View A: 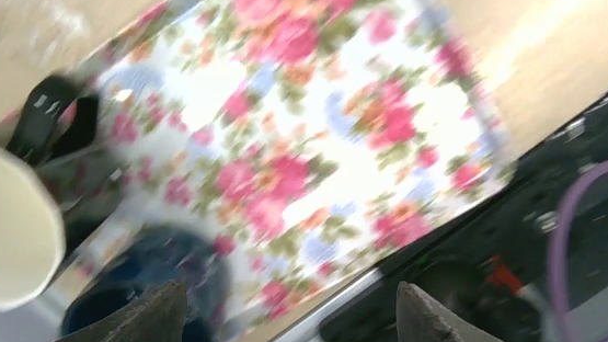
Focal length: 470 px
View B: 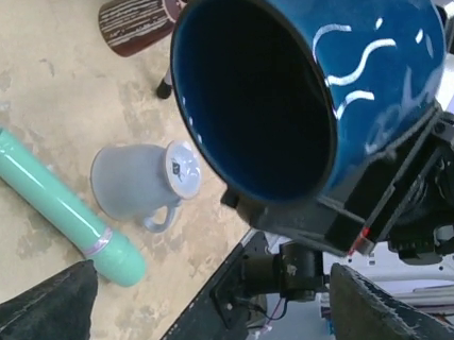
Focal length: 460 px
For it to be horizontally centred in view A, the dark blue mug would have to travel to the right.
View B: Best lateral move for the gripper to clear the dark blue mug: left.
